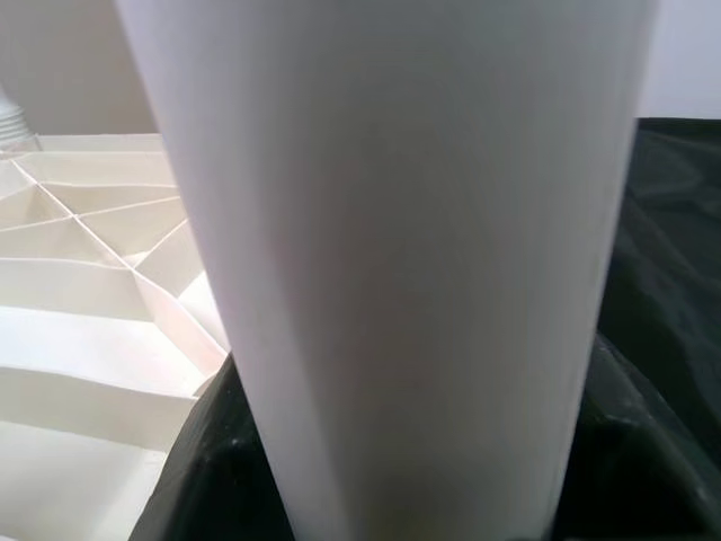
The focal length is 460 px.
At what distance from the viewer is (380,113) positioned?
4.4cm

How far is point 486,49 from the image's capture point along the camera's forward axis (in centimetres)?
4.2

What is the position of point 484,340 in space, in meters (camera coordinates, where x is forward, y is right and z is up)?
(0.053, 0.015, -0.009)

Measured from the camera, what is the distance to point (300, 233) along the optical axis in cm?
4.9

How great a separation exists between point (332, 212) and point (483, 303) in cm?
2.0

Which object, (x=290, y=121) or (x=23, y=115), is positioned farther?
(x=23, y=115)

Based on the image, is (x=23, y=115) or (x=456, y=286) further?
(x=23, y=115)

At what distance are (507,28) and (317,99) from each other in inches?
0.73

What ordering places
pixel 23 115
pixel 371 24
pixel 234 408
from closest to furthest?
pixel 371 24 < pixel 234 408 < pixel 23 115

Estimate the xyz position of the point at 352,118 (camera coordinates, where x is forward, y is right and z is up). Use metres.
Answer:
(0.044, -0.001, 0.014)

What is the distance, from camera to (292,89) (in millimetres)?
44

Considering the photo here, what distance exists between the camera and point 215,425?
0.197 ft

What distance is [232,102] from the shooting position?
1.81 inches

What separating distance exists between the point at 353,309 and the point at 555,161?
0.088 ft

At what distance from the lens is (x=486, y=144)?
4.6cm

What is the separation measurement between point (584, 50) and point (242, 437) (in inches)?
2.32

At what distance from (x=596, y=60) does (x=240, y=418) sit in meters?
0.059

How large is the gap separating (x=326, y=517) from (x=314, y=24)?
58mm

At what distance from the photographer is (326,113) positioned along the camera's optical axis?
1.74 inches

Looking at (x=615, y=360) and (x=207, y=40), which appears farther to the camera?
(x=615, y=360)

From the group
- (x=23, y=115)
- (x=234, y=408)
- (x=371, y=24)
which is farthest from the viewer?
(x=23, y=115)

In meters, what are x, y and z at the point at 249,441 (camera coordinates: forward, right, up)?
(0.059, -0.014, -0.023)

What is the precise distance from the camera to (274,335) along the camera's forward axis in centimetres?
5.6
